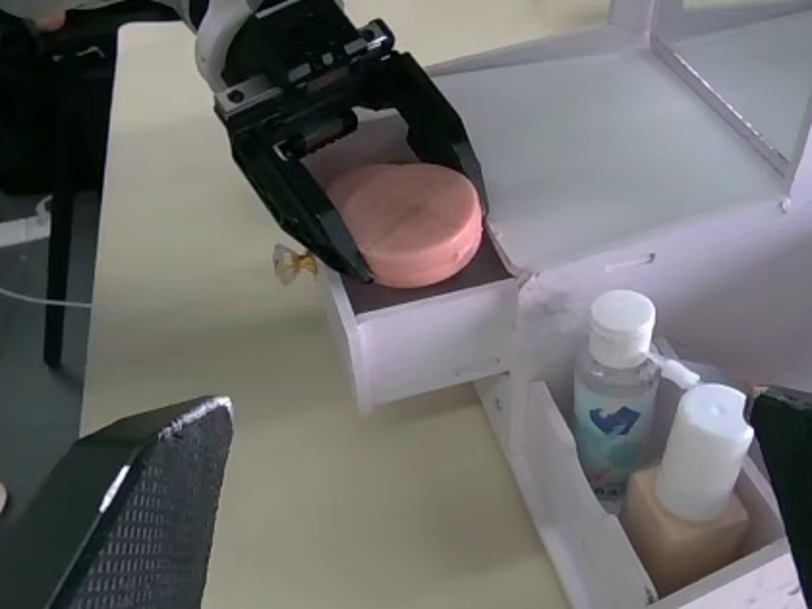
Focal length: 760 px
is the white cap at pixel <710, 441> too wide for a gripper opening of 1 cm?
yes
Which way, right or left, should the beige bottle at pixel <683, 515> be shifted to be centred horizontally in the image?
left
Going from the beige bottle at pixel <683, 515> to the white cap at pixel <710, 441>, what are the camera-frame left/right, up/down and forward/back distances? (Unit: centimetres)
0.1 cm right, then 2.7 cm up, then 2.2 cm back
